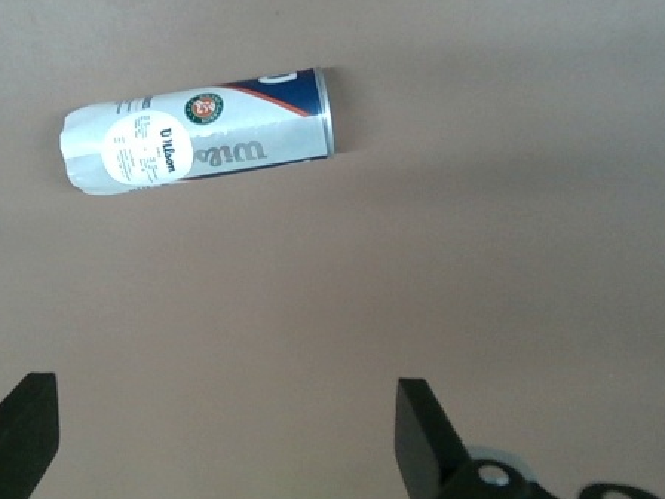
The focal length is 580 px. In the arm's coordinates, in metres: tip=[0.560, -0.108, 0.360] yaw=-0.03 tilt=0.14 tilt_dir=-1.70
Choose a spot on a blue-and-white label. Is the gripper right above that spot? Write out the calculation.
Blue-and-white label: pixel (199, 134)
Where the gripper would land: (258, 173)
Offset right in the picture ≈ -0.041 m
Offset up in the picture ≈ 0.045 m
Picture right, in the arm's axes = (cos(yaw), sin(yaw)) = (cos(-0.03), sin(-0.03)) = (1.000, -0.030)
Picture up, in the arm's axes = (-sin(yaw), cos(yaw)) = (0.030, 1.000)
Move = offset right × picture right + offset up × picture up = -0.041 × (1.000, -0.030) + 0.045 × (0.030, 1.000) = (-0.040, 0.046) m
New position = tip + move = (0.560, -0.108) + (-0.040, 0.046) = (0.520, -0.062) m
Distance to move = √((-0.040)² + 0.046²) = 0.061 m
Lined up (within 0.02 m)? 0.061 ≥ 0.02, so no
